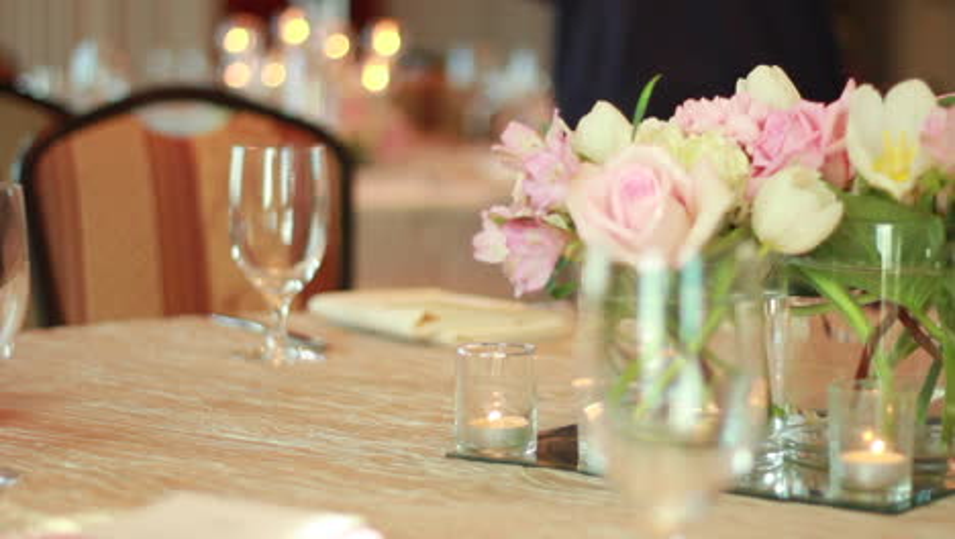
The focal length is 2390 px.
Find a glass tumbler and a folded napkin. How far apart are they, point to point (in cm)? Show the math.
Glass tumbler: at (496, 401), depth: about 147.1 cm
Folded napkin: at (439, 315), depth: about 196.2 cm
Difference across the image: about 6.1 cm
Depth difference = 196.2 - 147.1 = 49.1 cm
Straight-line distance = sqrt(difference across the image^2 + depth difference^2) = sqrt(6.1^2 + 49.1^2) = 49.5 cm
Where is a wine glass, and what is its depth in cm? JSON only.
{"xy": [278, 231], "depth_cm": 179.9}
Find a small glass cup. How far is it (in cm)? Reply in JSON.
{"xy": [872, 442], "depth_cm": 134.9}
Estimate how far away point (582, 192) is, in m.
1.332
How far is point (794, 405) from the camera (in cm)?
143.7
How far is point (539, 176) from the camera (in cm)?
138.9
